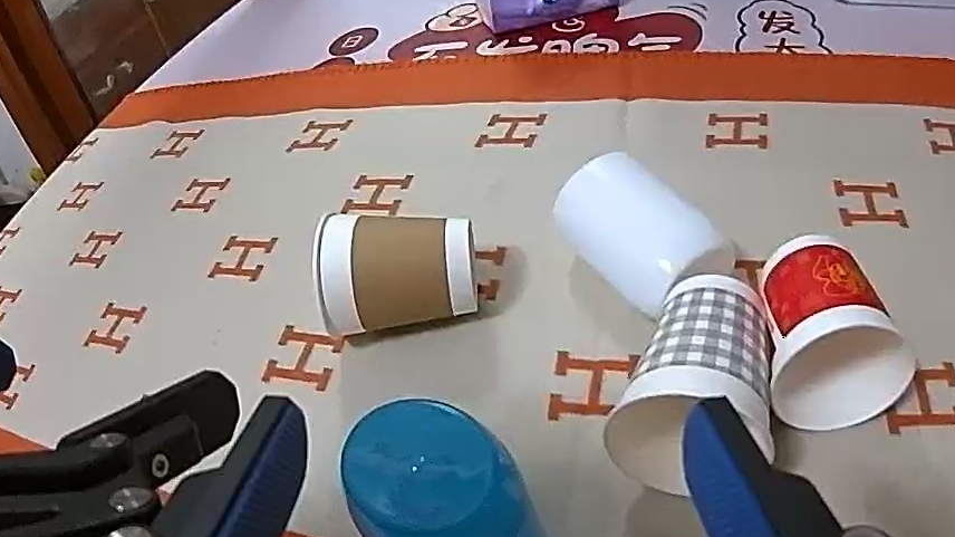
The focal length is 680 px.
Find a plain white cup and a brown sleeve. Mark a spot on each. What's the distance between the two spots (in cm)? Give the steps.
Plain white cup: at (643, 232), depth ~ 35.1 cm
Brown sleeve: at (394, 271), depth ~ 36.1 cm
Gap across the image ~ 13.2 cm
Depth gap = 36.1 - 35.1 = 1.0 cm
Distance = sqrt(gap across the image**2 + depth gap**2) = sqrt(13.2**2 + 1.0**2) = 13.2 cm
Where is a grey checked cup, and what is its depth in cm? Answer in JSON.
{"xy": [698, 381], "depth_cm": 25.5}
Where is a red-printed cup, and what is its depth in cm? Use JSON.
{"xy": [832, 336], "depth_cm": 25.8}
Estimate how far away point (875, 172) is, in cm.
41.7
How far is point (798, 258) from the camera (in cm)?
31.0
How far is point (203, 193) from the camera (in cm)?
55.1
